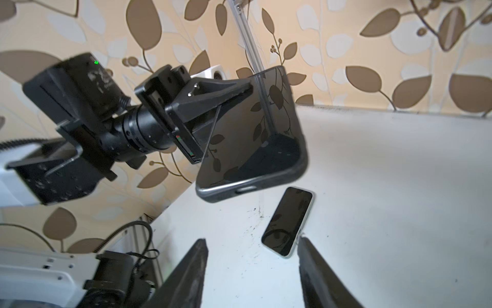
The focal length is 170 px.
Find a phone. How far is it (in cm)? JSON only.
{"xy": [289, 221], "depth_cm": 38.4}
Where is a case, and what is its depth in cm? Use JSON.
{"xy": [255, 138], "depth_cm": 11.8}
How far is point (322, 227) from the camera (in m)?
0.36
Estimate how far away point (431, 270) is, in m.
0.25
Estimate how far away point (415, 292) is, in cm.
24.4
